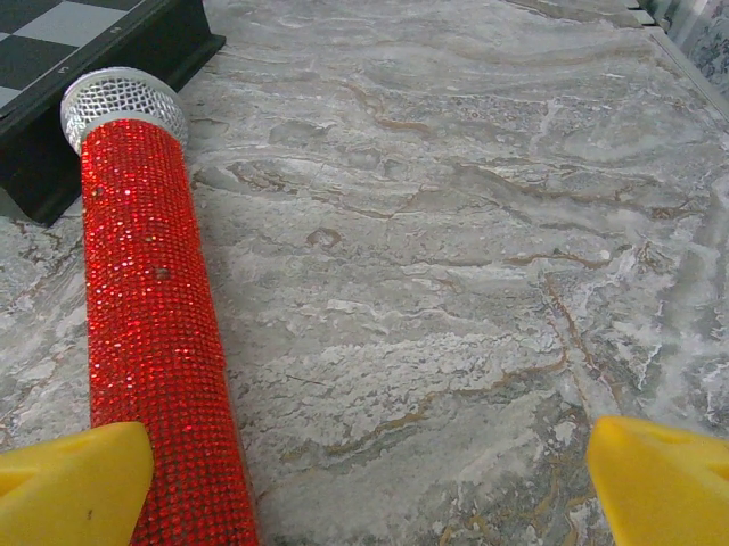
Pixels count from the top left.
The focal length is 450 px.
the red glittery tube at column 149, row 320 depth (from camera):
135 millimetres
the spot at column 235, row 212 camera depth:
205 millimetres
